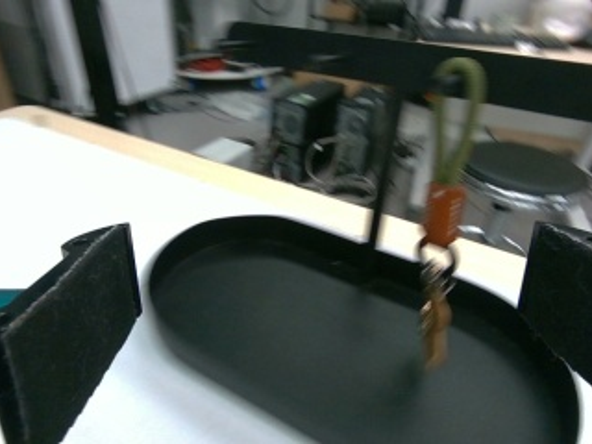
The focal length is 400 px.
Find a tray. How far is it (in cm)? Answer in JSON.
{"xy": [285, 304], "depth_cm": 31.9}
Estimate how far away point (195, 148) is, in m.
2.14
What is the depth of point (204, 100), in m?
2.79
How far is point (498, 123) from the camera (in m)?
1.66
